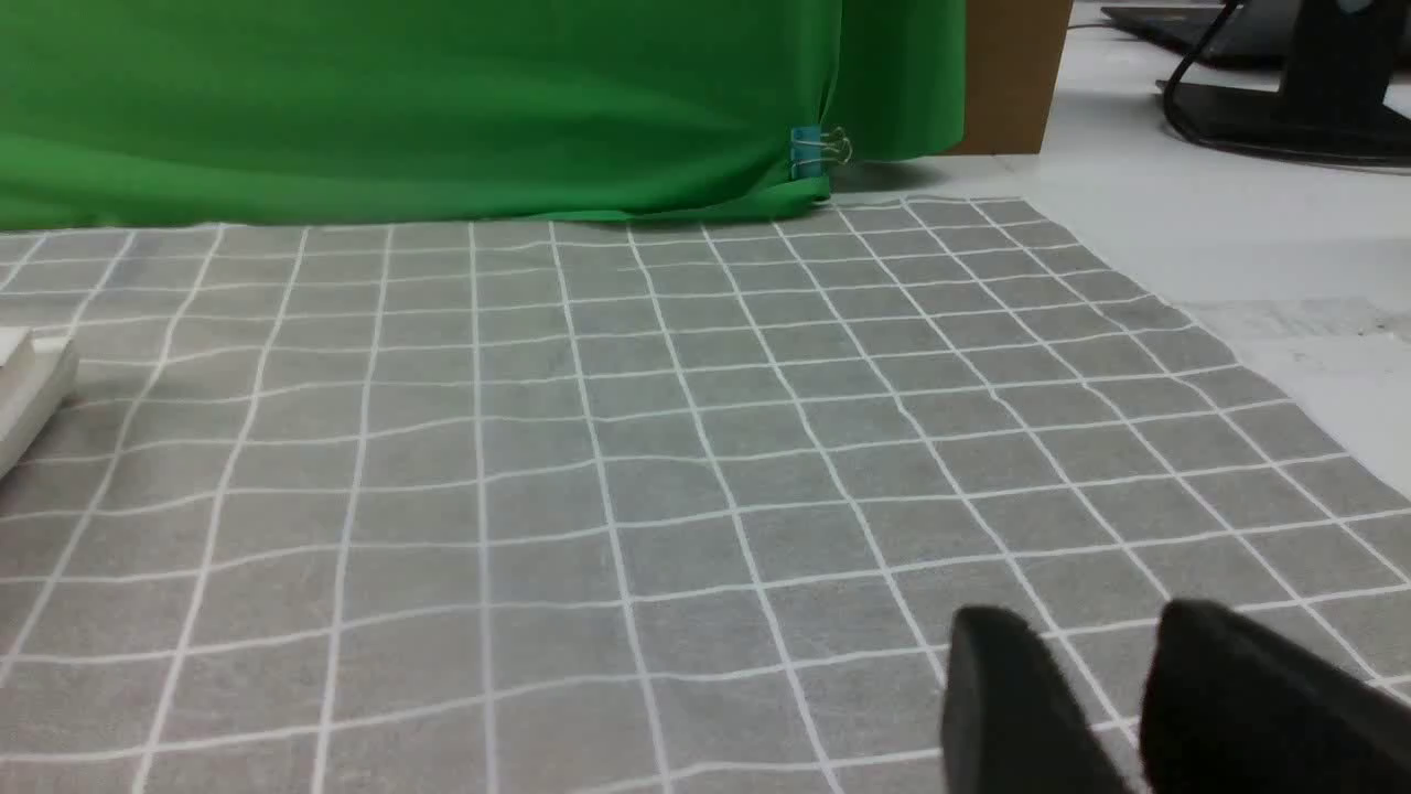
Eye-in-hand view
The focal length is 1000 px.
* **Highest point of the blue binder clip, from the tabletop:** 1.7 in
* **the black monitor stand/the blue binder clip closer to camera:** the blue binder clip
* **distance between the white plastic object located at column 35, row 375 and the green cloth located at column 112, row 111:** 9.7 in
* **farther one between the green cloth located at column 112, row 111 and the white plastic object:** the green cloth
